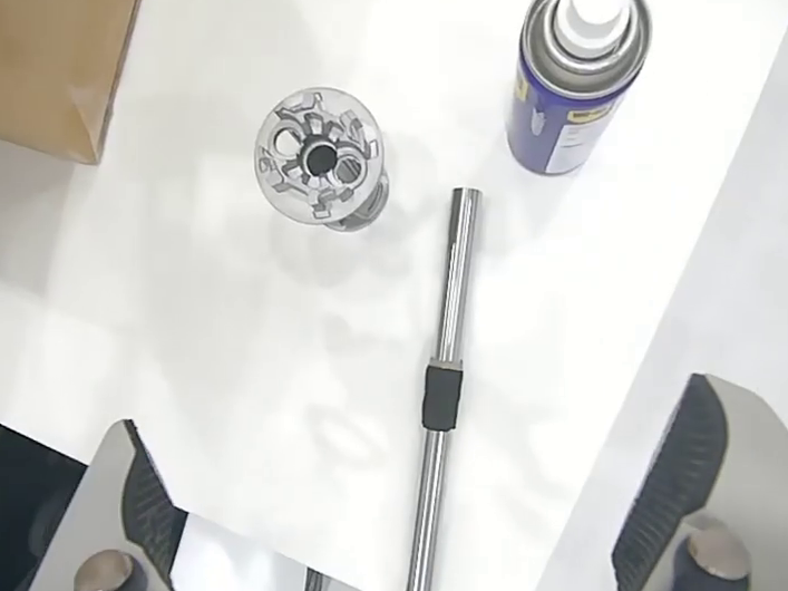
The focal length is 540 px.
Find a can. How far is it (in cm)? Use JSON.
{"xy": [577, 74], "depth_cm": 18.3}
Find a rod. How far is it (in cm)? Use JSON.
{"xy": [447, 351], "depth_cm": 28.9}
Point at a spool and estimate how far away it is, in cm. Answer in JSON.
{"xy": [318, 156], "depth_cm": 23.2}
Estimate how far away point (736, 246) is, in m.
0.82
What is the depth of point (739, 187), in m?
0.82
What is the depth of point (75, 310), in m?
0.32
